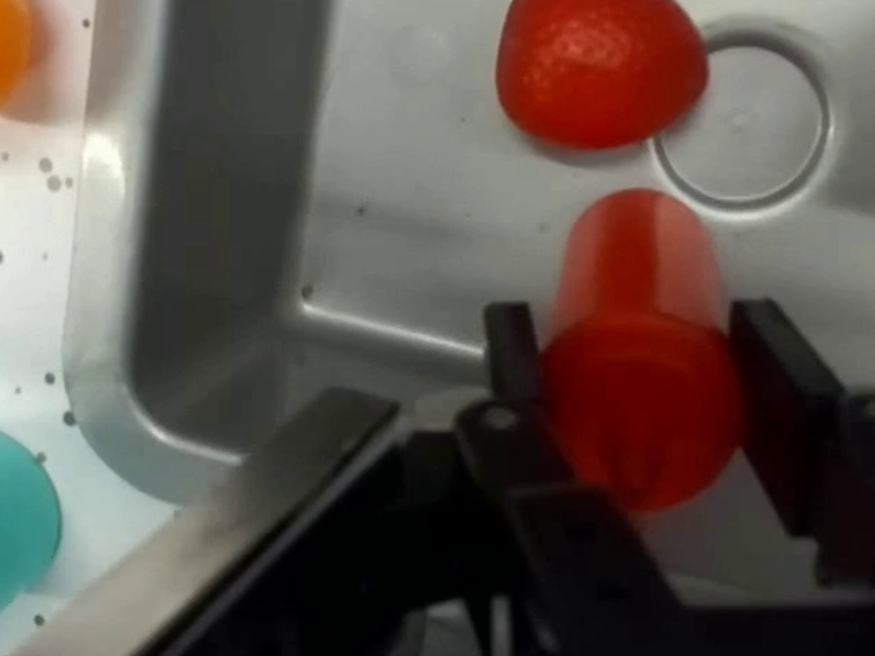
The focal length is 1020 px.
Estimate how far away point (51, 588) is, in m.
0.226
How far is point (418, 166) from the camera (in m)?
0.260
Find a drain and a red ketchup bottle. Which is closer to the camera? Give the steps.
Drain: pixel (741, 150), depth ≈ 24.5 cm
Red ketchup bottle: pixel (636, 361), depth ≈ 14.9 cm
Compare the depths: 14.9 < 24.5
Answer: red ketchup bottle
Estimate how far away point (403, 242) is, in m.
0.264
